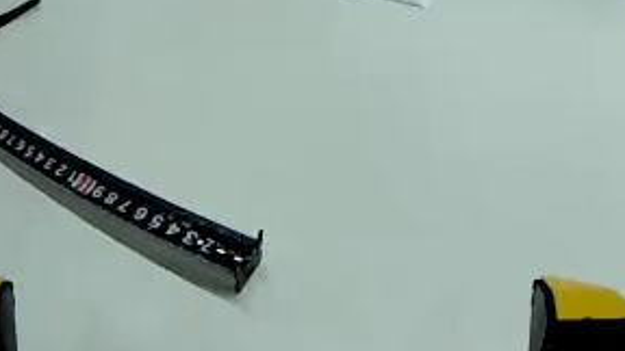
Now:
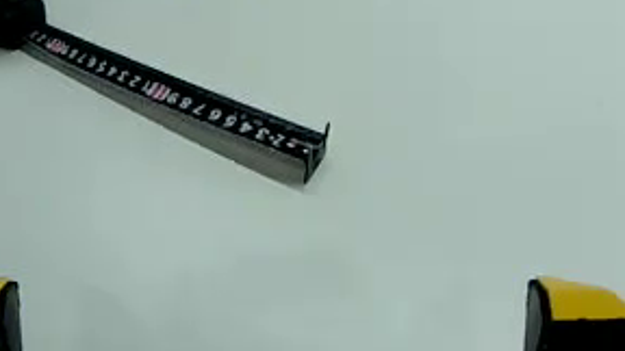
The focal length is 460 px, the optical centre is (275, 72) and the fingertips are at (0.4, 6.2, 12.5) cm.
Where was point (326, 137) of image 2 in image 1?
[260, 243]
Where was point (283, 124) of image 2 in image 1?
[213, 227]
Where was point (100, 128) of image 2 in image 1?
[28, 220]
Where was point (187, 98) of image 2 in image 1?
[113, 193]
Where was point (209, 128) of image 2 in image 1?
[134, 229]
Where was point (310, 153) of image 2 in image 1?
[241, 262]
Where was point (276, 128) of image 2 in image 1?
[206, 232]
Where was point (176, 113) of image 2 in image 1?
[100, 210]
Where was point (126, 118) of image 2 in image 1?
[53, 210]
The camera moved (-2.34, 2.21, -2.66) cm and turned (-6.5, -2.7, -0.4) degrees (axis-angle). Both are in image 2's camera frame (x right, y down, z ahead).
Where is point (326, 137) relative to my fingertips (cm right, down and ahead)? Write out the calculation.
Match in image 1: (260, 243)
Lens distortion: too large to triangulate
Depth ~ 23.4 cm
Right of the camera = (x - centre x) * depth / focal length = (326 - 275) * 23.4 / 460 = 2.6 cm
Down from the camera = (y - centre y) * depth / focal length = (137 - 72) * 23.4 / 460 = 3.3 cm
From the fingertips = (right, down, depth) - fingertips = (2.6, 3.3, 23.4) - (0.4, 6.2, 12.5) = (2.2, -2.9, 10.9) cm
If I closed now, would that point be between the fingertips? no
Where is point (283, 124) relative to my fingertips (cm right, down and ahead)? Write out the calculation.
Match in image 1: (213, 227)
Lens distortion: small
Without the rotation = (213, 227) rotated by (6.5, 2.7, 0.4) degrees = (236, 170)
Parallax in x = 236 - 283 = -47 px
Pixels from centre = 236 - 275 = -39 px
Depth = (focal length * move right - pixels from centre * move ahead) / parallax = (460 * (-2.34) - (-39) * (-2.66)) / (-47) = (-1076.4 - 103.74) / (-47) = -1180.14 / (-47) = 25.1 cm
Right of the camera = (x - centre x) * depth / focal length = (283 - 275) * 25.1 / 460 = 0.4 cm
Down from the camera = (y - centre y) * depth / focal length = (124 - 72) * 25.1 / 460 = 2.8 cm
From the fingertips = (right, down, depth) - fingertips = (0.4, 2.8, 25.1) - (0.4, 6.2, 12.5) = (0.0, -3.4, 12.6) cm
If I closed now, would that point be between the fingertips? no
